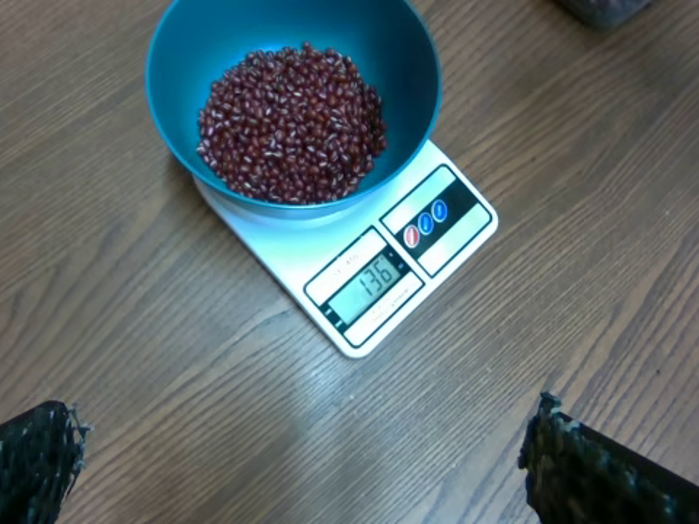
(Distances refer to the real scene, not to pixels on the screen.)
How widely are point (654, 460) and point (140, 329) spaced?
1.188 ft

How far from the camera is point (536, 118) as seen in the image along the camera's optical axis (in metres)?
0.40

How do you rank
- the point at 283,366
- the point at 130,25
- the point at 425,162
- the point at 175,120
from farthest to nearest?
1. the point at 130,25
2. the point at 425,162
3. the point at 283,366
4. the point at 175,120

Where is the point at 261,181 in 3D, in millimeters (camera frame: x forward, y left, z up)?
(297, 56, 51)

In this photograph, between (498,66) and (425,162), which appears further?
(498,66)

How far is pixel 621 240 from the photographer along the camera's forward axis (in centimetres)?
37.9

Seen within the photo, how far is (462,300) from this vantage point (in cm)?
35.0

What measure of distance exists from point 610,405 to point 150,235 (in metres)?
0.35

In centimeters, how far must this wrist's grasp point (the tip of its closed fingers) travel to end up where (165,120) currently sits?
22.0

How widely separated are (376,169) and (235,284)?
0.414 ft

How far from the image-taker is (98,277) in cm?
32.0

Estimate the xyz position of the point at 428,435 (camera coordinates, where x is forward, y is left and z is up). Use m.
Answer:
(0.322, -0.053, -0.117)

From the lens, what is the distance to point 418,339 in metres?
0.34

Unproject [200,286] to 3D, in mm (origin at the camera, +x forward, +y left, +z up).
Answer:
(327, 106, -17)

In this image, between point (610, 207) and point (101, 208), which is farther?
point (610, 207)

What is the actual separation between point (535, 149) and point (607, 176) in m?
0.06

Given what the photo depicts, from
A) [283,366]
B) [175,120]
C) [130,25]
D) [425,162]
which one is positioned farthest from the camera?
[130,25]

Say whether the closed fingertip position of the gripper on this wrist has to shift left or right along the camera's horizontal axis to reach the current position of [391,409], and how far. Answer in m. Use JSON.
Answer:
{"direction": "right", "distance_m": 0.037}

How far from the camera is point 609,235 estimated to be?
379mm

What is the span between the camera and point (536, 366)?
345mm

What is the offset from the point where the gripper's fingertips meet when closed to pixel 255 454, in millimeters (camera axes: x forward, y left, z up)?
(209, 52, -92)

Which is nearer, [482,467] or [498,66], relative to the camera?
[482,467]

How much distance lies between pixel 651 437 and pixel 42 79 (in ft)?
1.72

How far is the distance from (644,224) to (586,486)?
1.192 feet

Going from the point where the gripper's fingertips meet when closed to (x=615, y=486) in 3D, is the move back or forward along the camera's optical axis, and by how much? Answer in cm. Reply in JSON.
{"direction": "back", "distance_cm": 2.1}

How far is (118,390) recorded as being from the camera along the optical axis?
302 mm

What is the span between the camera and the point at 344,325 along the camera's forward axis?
317 mm
